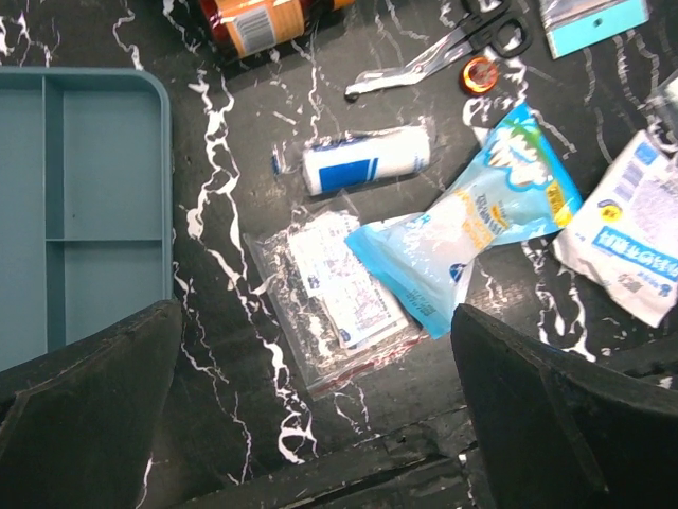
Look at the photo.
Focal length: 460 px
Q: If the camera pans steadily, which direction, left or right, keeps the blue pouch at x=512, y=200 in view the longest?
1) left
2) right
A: 2
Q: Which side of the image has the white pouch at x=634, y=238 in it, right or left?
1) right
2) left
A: 1
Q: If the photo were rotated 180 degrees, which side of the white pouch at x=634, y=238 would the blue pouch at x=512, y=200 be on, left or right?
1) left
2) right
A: 2
